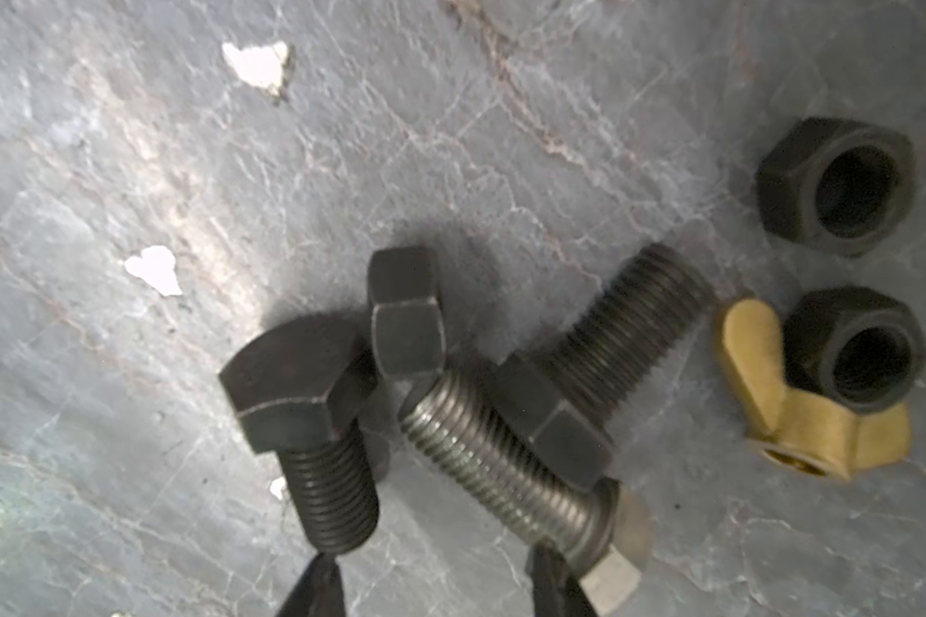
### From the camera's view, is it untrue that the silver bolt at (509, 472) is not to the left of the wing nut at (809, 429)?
yes

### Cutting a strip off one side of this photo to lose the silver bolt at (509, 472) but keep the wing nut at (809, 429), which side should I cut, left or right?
left

